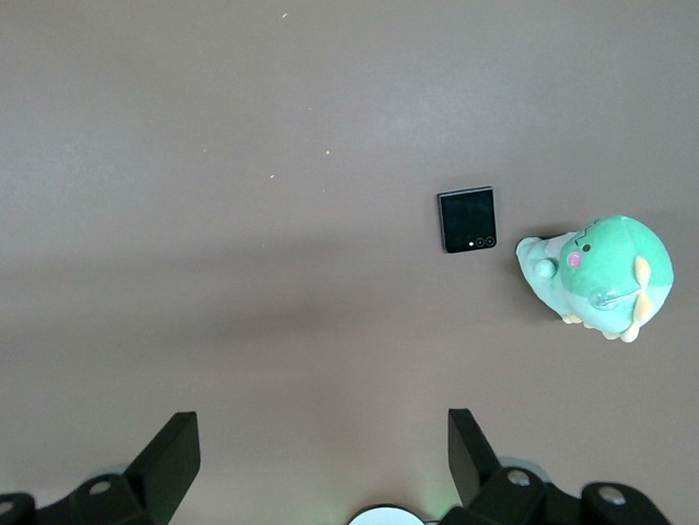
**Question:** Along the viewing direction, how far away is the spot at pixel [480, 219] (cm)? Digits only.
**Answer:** 57.5

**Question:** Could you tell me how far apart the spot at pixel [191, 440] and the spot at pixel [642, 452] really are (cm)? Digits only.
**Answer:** 75.1

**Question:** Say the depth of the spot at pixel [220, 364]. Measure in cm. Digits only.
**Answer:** 64.6

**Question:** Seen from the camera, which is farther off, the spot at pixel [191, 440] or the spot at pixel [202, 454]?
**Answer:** spot at pixel [202, 454]

